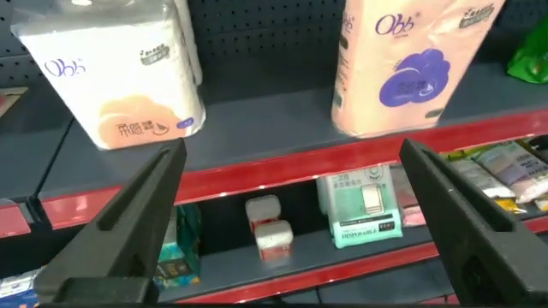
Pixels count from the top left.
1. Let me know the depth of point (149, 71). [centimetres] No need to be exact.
32
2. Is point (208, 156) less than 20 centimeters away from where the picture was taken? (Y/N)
N
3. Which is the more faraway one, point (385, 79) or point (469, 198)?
point (385, 79)
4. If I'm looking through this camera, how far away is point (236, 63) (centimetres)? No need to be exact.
54
